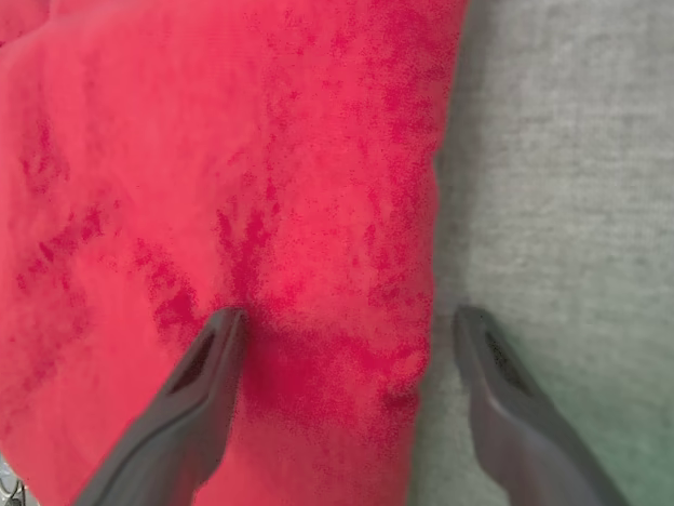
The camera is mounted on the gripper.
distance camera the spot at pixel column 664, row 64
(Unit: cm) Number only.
6.7
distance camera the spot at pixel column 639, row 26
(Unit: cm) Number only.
6.9
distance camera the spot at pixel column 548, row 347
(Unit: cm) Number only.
7.8
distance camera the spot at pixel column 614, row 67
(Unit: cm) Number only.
7.1
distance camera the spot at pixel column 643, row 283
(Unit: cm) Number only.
6.9
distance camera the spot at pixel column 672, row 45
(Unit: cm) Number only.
6.7
